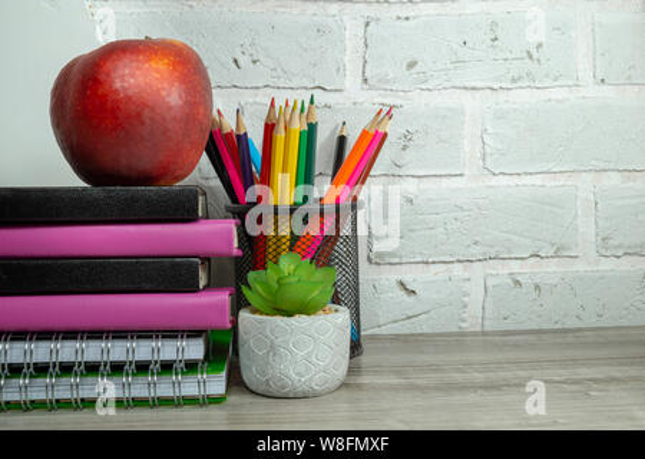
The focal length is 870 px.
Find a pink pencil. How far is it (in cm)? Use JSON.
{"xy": [350, 185], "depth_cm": 57.4}
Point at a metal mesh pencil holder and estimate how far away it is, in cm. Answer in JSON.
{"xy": [324, 253], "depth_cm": 56.9}
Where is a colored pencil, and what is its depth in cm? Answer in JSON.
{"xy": [264, 182], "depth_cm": 56.7}
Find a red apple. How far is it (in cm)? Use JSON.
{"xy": [134, 112], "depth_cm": 51.2}
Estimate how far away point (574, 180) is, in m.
0.67
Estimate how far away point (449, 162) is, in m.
0.66
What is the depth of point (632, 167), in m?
0.67
